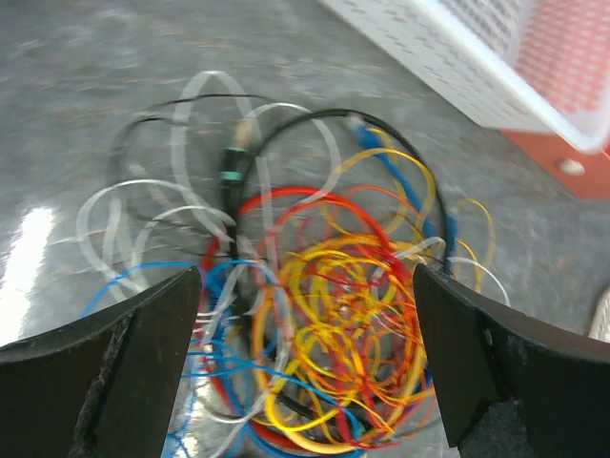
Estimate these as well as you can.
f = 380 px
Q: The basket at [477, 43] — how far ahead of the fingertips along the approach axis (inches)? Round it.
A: 6 in.
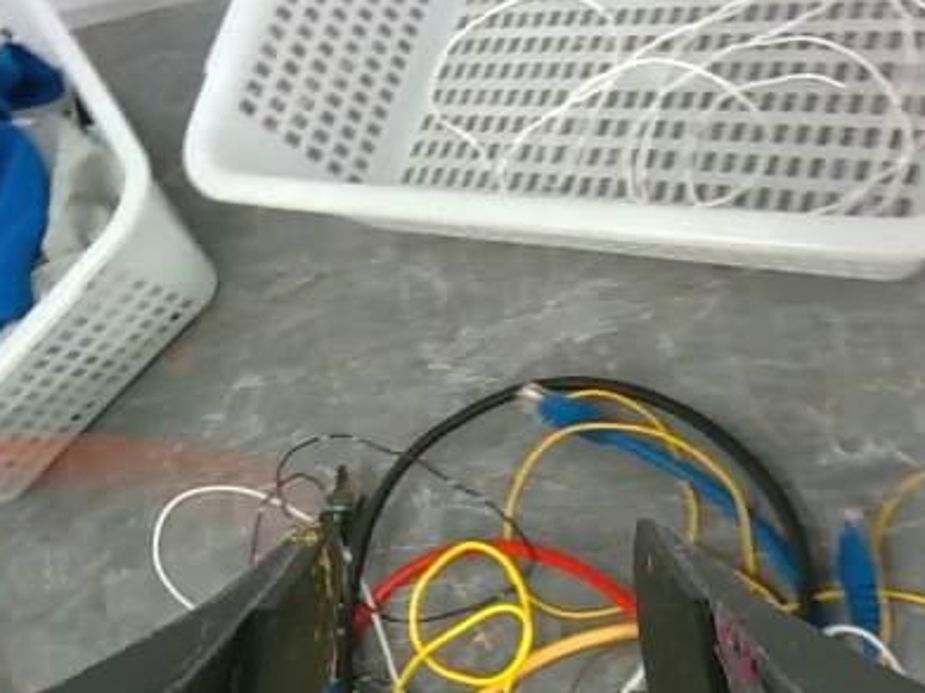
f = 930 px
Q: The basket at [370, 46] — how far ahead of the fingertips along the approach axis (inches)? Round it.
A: 15 in.
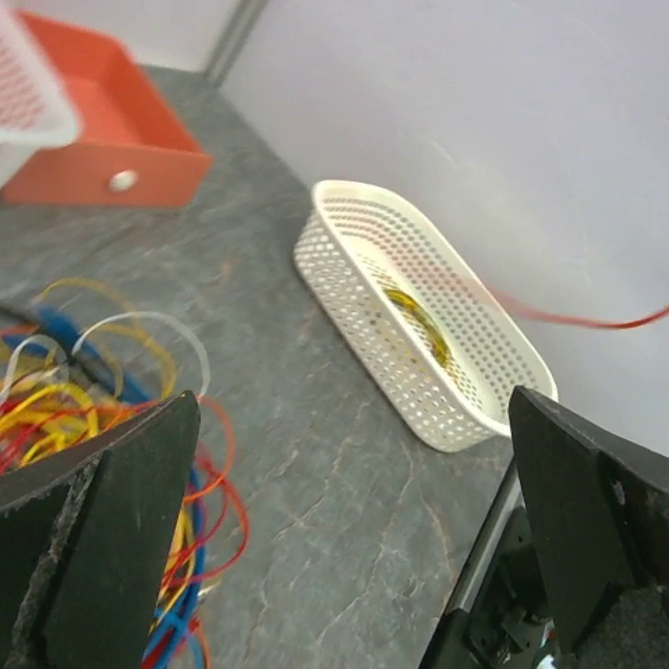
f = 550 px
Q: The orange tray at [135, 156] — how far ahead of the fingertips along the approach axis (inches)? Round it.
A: 13 in.
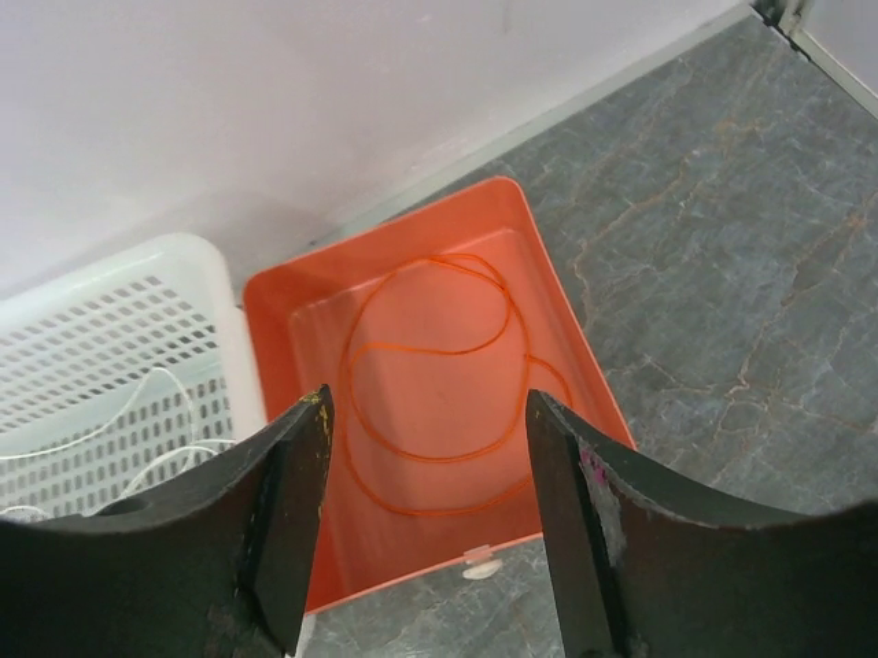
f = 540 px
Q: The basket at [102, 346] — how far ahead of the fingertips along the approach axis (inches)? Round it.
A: 5 in.
